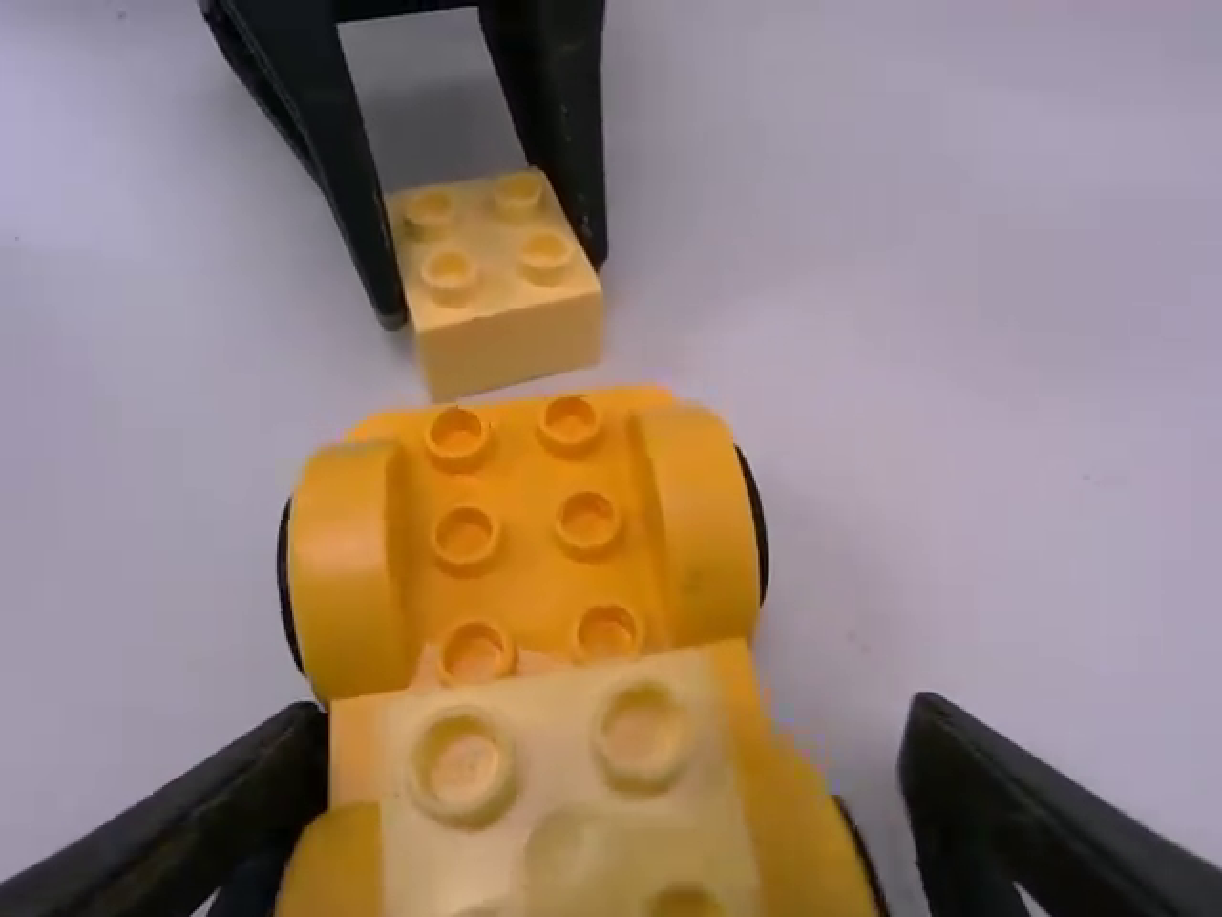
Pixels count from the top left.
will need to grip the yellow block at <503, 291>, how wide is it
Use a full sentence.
The yellow block at <503, 291> is approximately 1.3 in in width.
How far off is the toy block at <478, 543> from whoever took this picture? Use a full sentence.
From where the picture was taken, the toy block at <478, 543> is about 4.0 in away.
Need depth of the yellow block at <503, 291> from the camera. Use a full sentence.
The yellow block at <503, 291> is at a depth of 5.0 in.
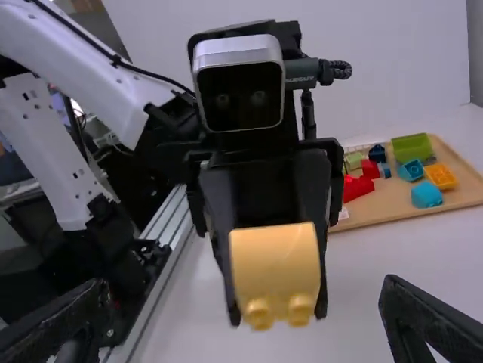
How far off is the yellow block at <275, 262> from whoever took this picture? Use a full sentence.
From where the picture was taken, the yellow block at <275, 262> is about 4.5 in away.
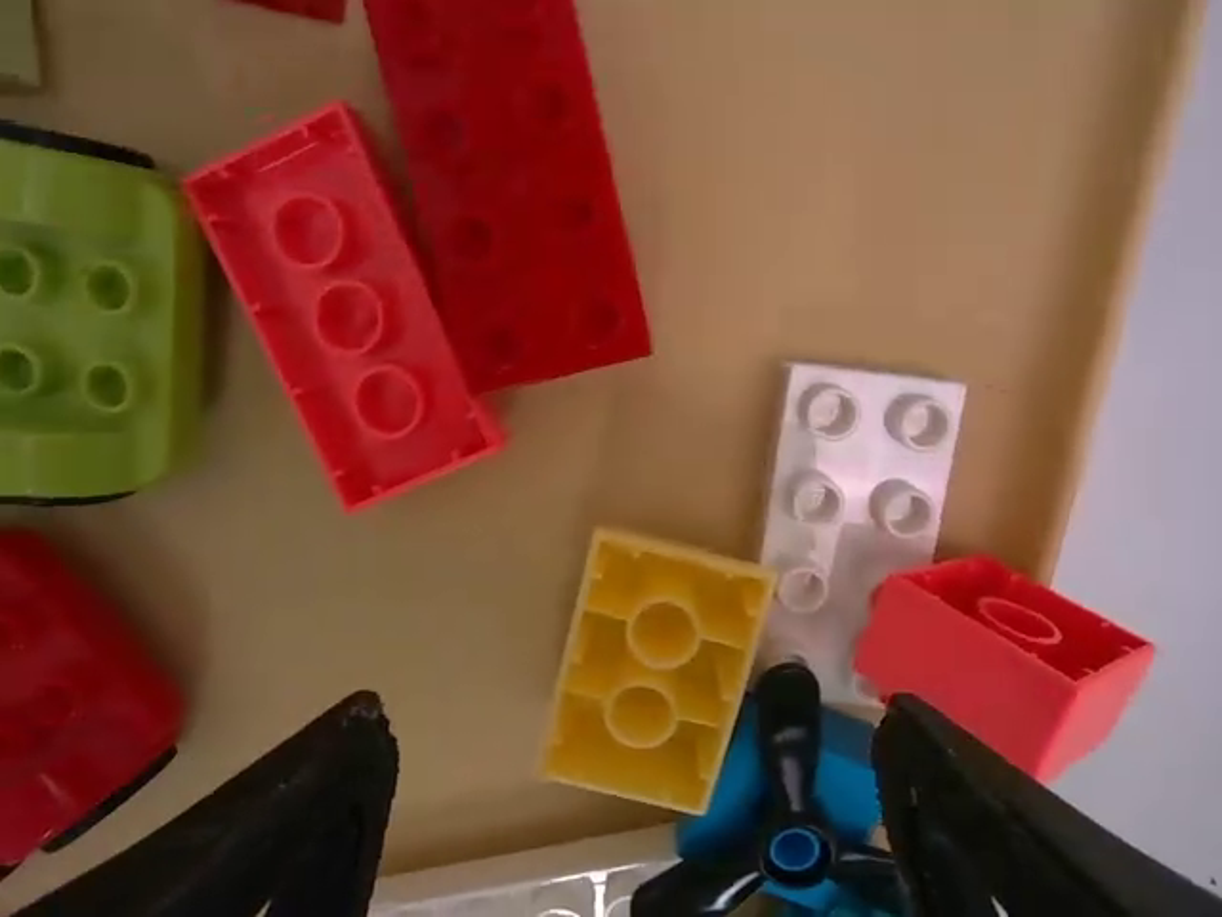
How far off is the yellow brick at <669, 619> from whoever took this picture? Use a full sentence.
From where the picture was taken, the yellow brick at <669, 619> is about 5.3 in away.
